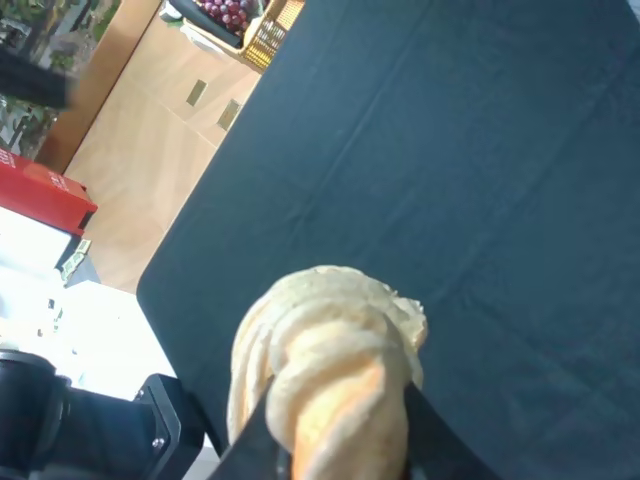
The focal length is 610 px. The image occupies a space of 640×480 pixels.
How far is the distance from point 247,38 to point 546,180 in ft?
2.955

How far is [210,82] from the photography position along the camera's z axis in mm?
2818

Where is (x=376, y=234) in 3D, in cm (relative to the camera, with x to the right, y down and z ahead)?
(4.5, -0.6, 50.0)

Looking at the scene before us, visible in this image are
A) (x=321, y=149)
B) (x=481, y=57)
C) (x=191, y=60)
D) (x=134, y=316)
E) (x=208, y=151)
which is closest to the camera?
(x=481, y=57)

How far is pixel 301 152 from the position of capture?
2.022ft

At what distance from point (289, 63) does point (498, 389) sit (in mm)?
456

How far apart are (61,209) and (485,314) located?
326.8 centimetres

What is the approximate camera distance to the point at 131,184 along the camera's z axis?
301.8 centimetres

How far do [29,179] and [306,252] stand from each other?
3.034 m

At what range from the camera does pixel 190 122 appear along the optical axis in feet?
9.235

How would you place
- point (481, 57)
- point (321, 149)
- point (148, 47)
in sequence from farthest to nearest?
point (148, 47), point (321, 149), point (481, 57)

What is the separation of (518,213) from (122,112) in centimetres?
340.4

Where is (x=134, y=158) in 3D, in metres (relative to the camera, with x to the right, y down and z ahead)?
(-0.956, -0.422, 3.123)

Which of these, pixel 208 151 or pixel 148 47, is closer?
pixel 208 151

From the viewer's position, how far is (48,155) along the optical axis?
13.038 ft

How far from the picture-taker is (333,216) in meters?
0.544

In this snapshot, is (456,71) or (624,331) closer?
(624,331)

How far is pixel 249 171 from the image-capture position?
668 mm

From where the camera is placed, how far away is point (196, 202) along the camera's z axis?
0.728 m

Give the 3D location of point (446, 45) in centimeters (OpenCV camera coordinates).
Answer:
(10.7, -16.9, 53.0)

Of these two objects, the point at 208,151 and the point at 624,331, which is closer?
the point at 624,331

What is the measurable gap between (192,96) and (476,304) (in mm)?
2694

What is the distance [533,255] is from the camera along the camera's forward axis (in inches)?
15.70
